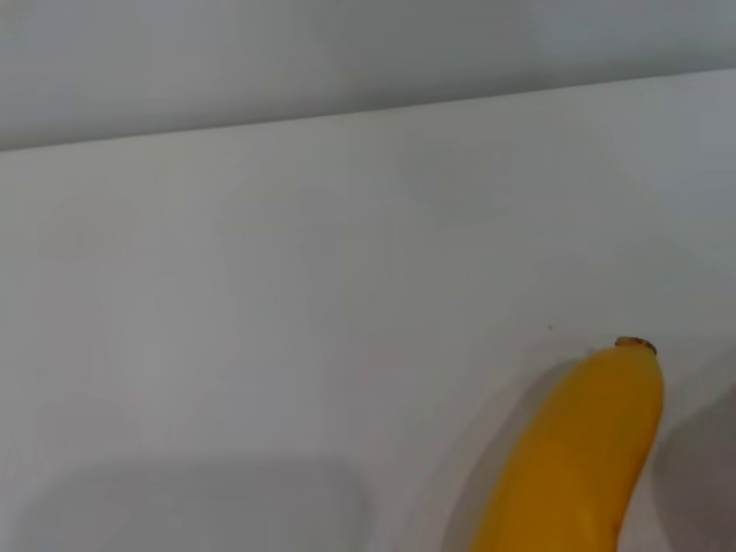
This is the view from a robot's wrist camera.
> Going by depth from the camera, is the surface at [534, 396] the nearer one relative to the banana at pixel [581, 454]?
no
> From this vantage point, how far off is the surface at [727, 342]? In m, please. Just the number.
0.31
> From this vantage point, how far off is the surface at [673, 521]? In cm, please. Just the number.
25
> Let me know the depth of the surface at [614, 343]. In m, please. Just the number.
0.30
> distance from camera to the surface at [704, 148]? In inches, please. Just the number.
15
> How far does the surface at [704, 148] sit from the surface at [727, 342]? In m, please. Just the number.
0.13
